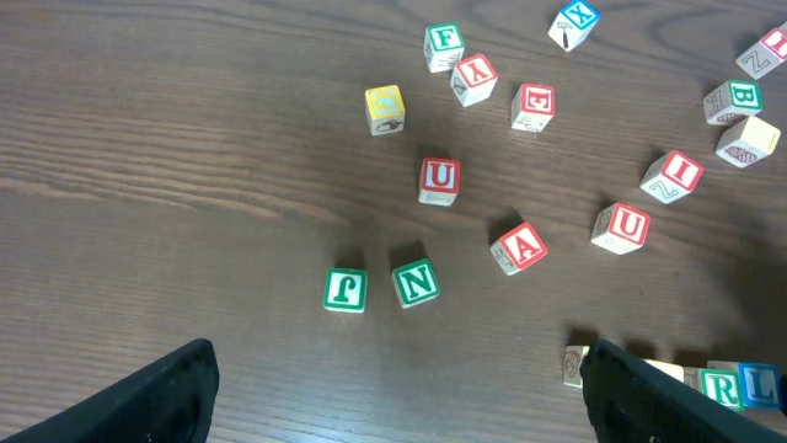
Which object has less sideways clearance from the picture's right border, the green-lettered cube at column 346, row 283 or the red-faced cube at column 518, row 250? Answer: the red-faced cube
If every pixel's x is replaced by the image width minus x, which side of the green-lettered cube at column 346, row 283 does the red-faced cube at column 518, row 250 land on, right or left? Answer: left
